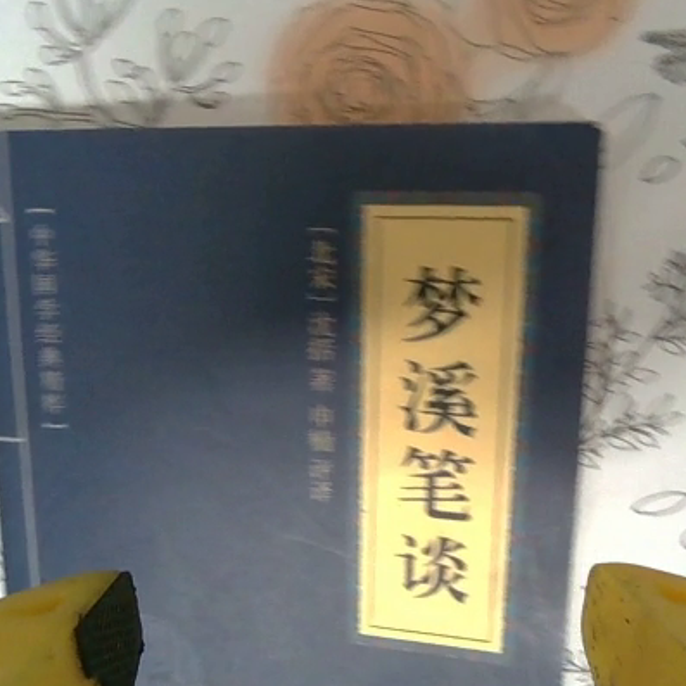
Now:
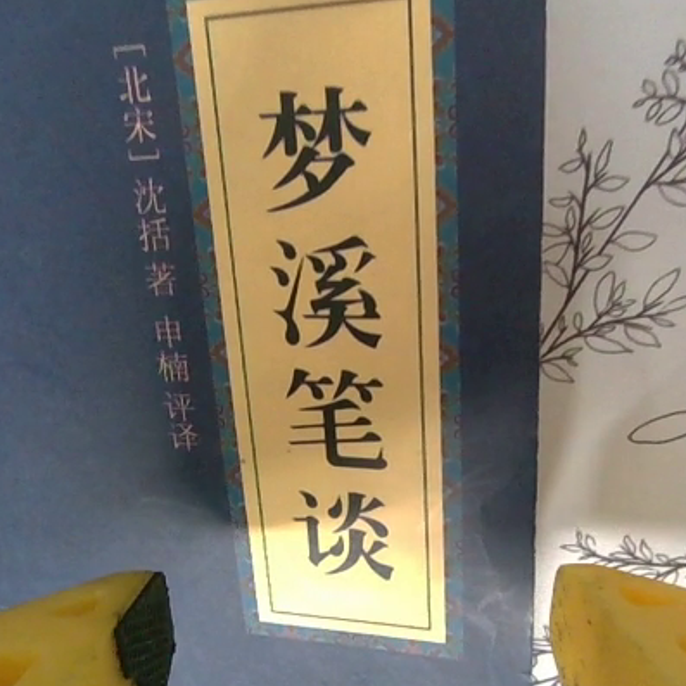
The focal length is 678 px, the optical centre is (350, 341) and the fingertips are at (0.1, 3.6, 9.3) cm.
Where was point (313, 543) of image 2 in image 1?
[408, 573]
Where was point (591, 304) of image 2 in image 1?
[612, 415]
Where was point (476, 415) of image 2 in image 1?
[534, 486]
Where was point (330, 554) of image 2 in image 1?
[420, 582]
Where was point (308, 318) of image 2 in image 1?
[423, 413]
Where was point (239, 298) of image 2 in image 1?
[376, 396]
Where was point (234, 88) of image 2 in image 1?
[389, 261]
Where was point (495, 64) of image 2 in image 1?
[563, 265]
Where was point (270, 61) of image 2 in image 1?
[416, 247]
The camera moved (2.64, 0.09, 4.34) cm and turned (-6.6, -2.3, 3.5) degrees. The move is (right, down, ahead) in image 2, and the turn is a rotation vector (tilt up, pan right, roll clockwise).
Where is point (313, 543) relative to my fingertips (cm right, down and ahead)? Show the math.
Match in image 1: (408, 573)
Lens distortion: small
With the camera's turn undone = (408, 573) rotated by (6.6, 2.3, -3.5) degrees = (445, 485)
Shift in x = 445 - 313 = 132 px
Pixels from centre = 445 - 350 = 95 px
Depth = (focal length · move right - pixels from centre · move ahead) / shift = (678 · 2.64 - 95 · 4.34) / 132 = (1789.92 - 412.3) / 132 = 1377.62 / 132 = 10.4 cm
Right of the camera = (x - centre x) · depth / focal length = (313 - 350) · 10.4 / 678 = -0.6 cm
Down from the camera = (y - centre y) · depth / focal length = (543 - 341) · 10.4 / 678 = 3.1 cm
Offset = (right, down, depth) - fingertips = (-0.6, 3.1, 10.4) - (0.1, 3.6, 9.3) = (-0.7, -0.5, 1.1) cm
Is that point where the fingertips would close? maybe
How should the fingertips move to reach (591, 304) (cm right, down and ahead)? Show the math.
Match in image 1: (612, 415)
Lens distortion: small
With the camera's turn undone = (612, 415) rotated by (6.6, 2.3, -3.5) degrees = (644, 320)
Shift in x = 644 - 591 = 53 px
Pixels from centre = 644 - 350 = 294 px
Depth = (focal length · move right - pixels from centre · move ahead) / shift = (678 · 2.64 - 294 · 4.34) / 53 = (1789.92 - 1275.96) / 53 = 513.96 / 53 = 9.7 cm
Right of the camera = (x - centre x) · depth / focal length = (591 - 350) · 9.7 / 678 = 3.4 cm
Down from the camera = (y - centre y) · depth / focal length = (304 - 341) · 9.7 / 678 = -0.5 cm
Offset = (right, down, depth) - fingertips = (3.4, -0.5, 9.7) - (0.1, 3.6, 9.3) = (3.3, -4.1, 0.4) cm
Is that point where the fingertips would close? no
